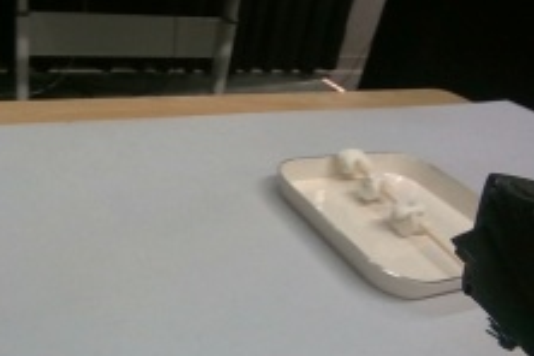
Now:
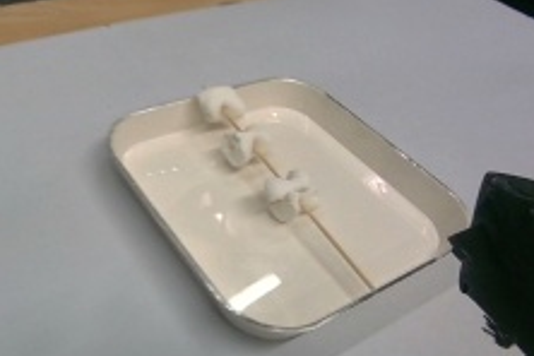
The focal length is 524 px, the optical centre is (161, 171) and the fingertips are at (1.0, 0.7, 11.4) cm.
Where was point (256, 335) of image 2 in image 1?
[391, 292]
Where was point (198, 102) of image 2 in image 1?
[337, 158]
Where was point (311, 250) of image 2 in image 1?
[424, 254]
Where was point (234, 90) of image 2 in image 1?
[364, 154]
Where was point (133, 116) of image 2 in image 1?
[293, 161]
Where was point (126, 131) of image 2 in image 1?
[289, 169]
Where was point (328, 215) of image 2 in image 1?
[438, 237]
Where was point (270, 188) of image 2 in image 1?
[396, 211]
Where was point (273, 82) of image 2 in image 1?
[390, 156]
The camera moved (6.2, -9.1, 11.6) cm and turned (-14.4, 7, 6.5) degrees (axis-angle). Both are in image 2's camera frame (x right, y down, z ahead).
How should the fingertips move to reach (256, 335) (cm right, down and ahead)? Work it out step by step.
Match in image 1: (391, 292)
Lens distortion: small
With the camera's turn undone = (391, 292) rotated by (14.4, -7, -6.5) degrees = (319, 135)
Disparity in y = 135 − 335 = -200 px
Pixels from centre = 135 − 171 = -36 px
Depth = (focal length × move down − pixels from centre × move ahead) ÷ disparity = (524 × (-9.1) − (-36) × 11.6) ÷ (-200) = (-4768.4 − (-417.6)) ÷ (-200) = -4350.8 ÷ (-200) = 21.8 cm
Right of the camera = (x − centre x) × depth ÷ focal length = (256 − 161) × 21.8 ÷ 524 = 4.0 cm
Down from the camera = (y − centre y) × depth ÷ focal length = (335 − 171) × 21.8 ÷ 524 = 6.8 cm
From the fingertips = (right, down, depth) − fingertips = (4.0, 6.8, 21.8) − (1.0, 0.7, 11.4) = (3.0, 6.1, 10.4) cm
Between the fingers? no
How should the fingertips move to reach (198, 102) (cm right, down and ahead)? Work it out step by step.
Match in image 1: (337, 158)
Lens distortion: small
With the camera's turn undone = (337, 158) rotated by (14.4, -7, -6.5) degrees = (264, 9)
Disparity in y = 9 − 102 = -93 px
Pixels from centre = 9 − 171 = -162 px
Depth = (focal length × move down − pixels from centre × move ahead) ÷ disparity = (524 × (-9.1) − (-162) × 11.6) ÷ (-93) = (-4768.4 − (-1879.2)) ÷ (-93) = -2889.2 ÷ (-93) = 31.1 cm
Right of the camera = (x − centre x) × depth ÷ focal length = (198 − 161) × 31.1 ÷ 524 = 2.2 cm
Down from the camera = (y − centre y) × depth ÷ focal length = (102 − 171) × 31.1 ÷ 524 = -4.1 cm
From the fingertips = (right, down, depth) − fingertips = (2.2, -4.1, 31.1) − (1.0, 0.7, 11.4) = (1.2, -4.8, 19.7) cm
Between the fingers? no
